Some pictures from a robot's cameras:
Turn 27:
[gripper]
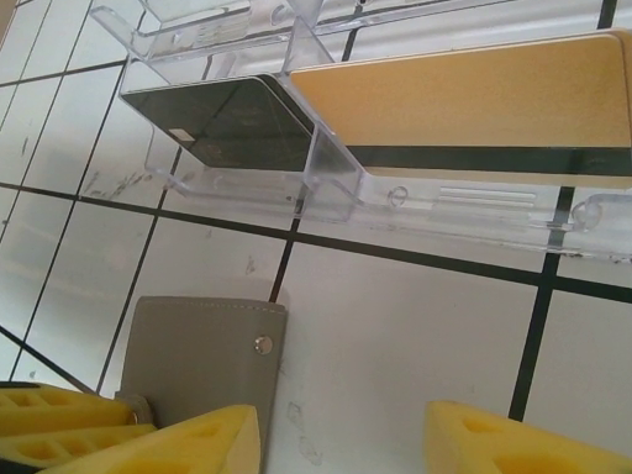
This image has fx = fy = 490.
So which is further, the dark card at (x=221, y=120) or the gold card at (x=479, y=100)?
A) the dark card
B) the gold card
A)

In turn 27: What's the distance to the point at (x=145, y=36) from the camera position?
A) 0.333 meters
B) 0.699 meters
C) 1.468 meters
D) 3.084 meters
A)

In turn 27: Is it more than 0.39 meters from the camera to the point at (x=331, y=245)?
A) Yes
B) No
B)

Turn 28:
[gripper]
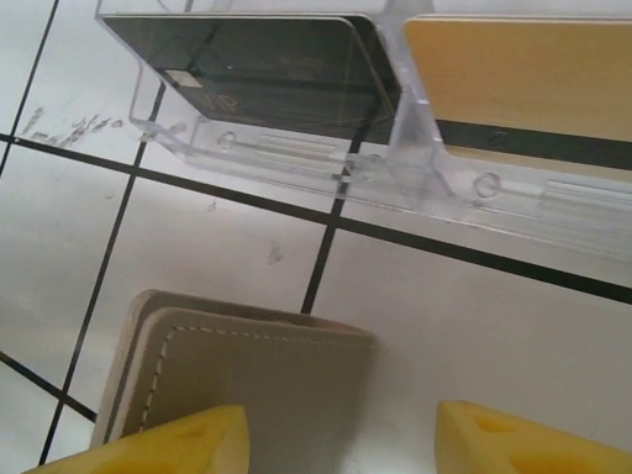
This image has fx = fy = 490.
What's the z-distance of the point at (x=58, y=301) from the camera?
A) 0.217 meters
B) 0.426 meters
A)

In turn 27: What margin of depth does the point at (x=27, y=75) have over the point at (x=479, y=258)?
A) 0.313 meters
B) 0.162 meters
A)

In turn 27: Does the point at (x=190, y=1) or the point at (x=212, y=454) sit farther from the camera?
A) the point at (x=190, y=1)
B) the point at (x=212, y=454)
A)

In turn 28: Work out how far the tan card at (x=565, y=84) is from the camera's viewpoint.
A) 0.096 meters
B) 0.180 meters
A)

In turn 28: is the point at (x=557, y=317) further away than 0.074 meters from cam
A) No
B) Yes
B)

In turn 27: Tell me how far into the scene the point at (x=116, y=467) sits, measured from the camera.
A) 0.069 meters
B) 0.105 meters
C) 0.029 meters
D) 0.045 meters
A)

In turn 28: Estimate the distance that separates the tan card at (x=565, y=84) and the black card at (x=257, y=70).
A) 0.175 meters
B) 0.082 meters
B)

